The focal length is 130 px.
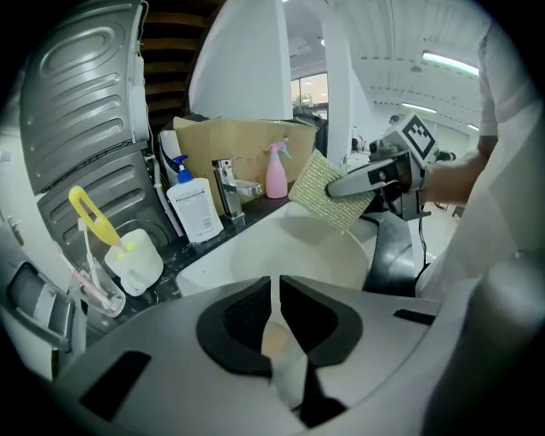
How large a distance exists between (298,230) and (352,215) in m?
0.204

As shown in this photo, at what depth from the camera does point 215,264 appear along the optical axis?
0.957 feet

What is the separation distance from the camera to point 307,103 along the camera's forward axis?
3725mm

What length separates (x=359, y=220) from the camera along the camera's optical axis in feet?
1.122

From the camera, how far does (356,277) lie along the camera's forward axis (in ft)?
0.678

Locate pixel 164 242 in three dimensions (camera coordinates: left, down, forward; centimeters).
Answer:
(49.8, 12.1, 48.2)

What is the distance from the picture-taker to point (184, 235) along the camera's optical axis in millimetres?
319

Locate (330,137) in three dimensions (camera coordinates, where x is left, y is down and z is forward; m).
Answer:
(-0.674, -0.926, 1.312)

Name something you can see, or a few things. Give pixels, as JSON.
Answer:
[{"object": "tan pan handle", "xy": [274, 339]}]

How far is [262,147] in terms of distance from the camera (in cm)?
40.6

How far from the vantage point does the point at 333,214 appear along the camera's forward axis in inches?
7.73

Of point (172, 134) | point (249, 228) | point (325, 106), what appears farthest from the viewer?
point (325, 106)

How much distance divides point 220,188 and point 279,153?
10.98 inches

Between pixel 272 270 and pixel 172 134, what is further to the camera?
pixel 172 134

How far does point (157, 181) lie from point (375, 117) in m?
6.054

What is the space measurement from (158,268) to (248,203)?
0.334 m

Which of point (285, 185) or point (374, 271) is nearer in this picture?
point (374, 271)

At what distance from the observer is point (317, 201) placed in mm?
198
